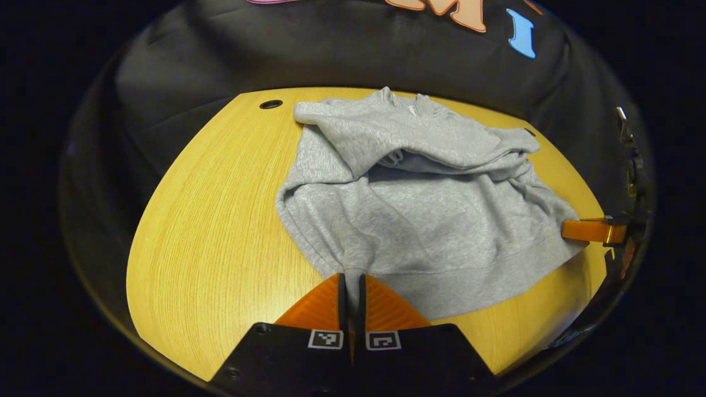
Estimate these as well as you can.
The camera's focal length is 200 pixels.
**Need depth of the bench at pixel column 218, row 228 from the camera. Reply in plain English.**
That's 17.8 centimeters.

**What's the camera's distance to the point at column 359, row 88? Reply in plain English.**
Depth: 47.2 centimeters.

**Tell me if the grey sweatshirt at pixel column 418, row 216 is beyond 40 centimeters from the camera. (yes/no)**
No.

